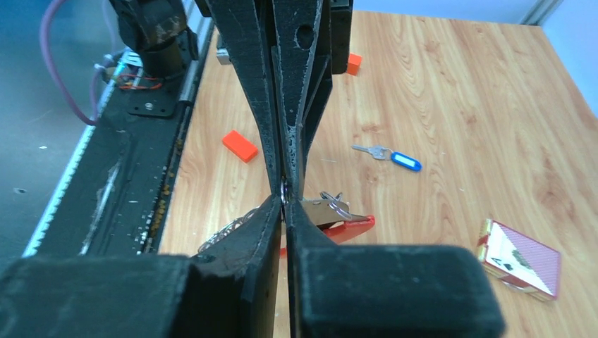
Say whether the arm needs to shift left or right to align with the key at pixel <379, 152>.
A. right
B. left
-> A
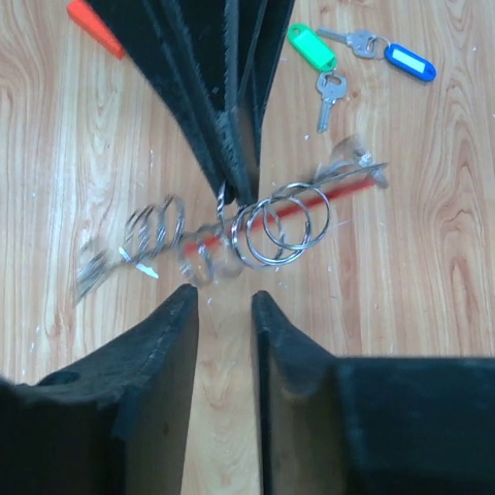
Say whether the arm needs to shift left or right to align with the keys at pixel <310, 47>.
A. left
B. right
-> B
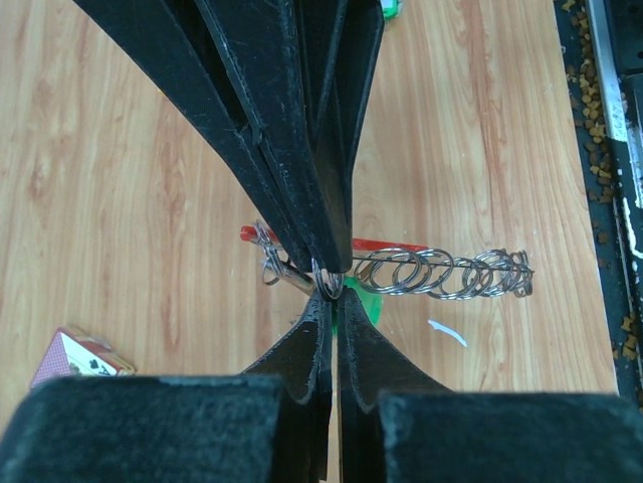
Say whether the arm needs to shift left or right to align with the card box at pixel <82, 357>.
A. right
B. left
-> B
